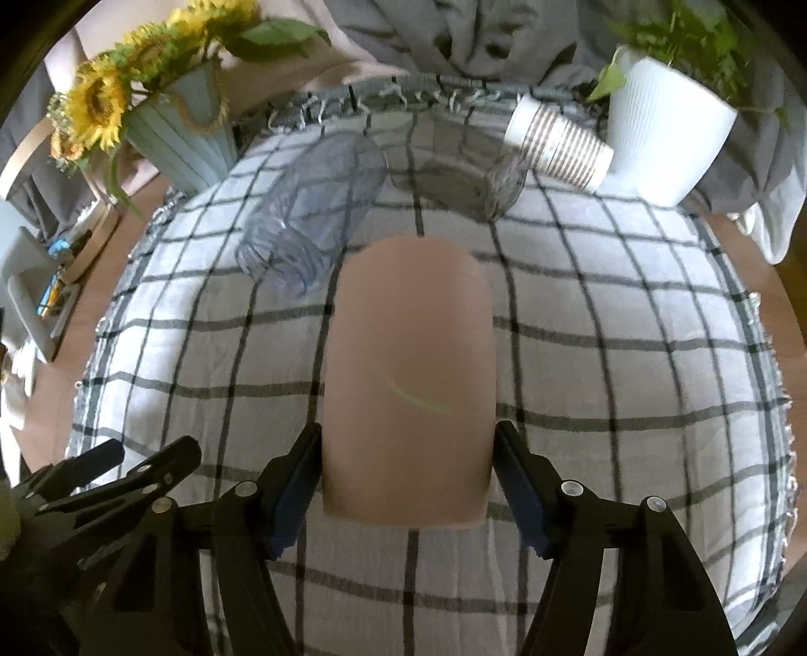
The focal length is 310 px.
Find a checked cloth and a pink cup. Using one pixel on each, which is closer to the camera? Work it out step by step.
Checked cloth: pixel (631, 352), depth ≈ 16.4 cm
Pink cup: pixel (407, 374), depth ≈ 9.5 cm
Comparison: 9.5 < 16.4
Closer: pink cup
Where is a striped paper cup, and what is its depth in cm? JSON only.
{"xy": [561, 144], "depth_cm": 20.0}
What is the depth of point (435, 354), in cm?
9.8
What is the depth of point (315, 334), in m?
0.191
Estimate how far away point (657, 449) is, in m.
0.135
